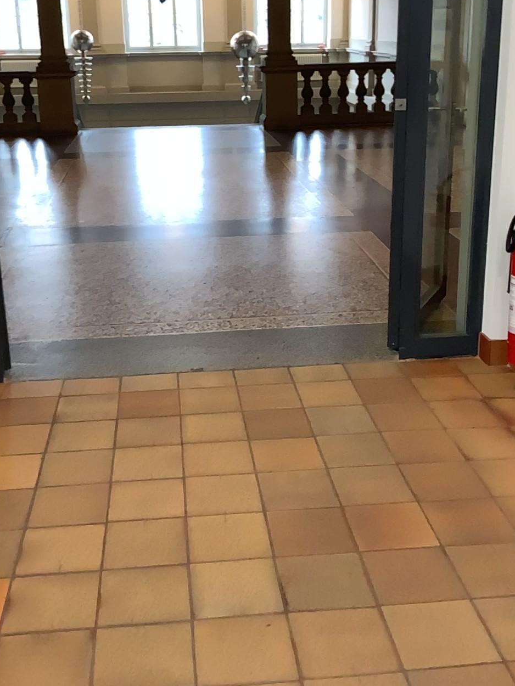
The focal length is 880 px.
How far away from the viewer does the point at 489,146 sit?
3779mm

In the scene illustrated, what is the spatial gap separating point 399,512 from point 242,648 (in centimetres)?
79

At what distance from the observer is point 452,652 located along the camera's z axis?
7.42 feet

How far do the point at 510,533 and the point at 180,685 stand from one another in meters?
1.15

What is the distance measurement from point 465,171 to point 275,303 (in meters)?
1.25

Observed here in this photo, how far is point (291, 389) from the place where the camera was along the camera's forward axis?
3770 mm

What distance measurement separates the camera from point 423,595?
2.47 m

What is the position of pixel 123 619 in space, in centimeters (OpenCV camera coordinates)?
(-36, 73, 238)

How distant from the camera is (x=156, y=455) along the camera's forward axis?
3229 mm

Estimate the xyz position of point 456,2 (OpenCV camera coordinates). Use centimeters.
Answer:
(101, -173, 433)

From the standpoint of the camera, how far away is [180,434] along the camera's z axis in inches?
133

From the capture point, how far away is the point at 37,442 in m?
3.33

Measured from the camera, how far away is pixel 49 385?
3.85 meters

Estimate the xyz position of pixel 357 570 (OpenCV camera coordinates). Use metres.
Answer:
(0.29, 0.65, 2.58)

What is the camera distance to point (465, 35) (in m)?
4.30

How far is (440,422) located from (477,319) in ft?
2.70
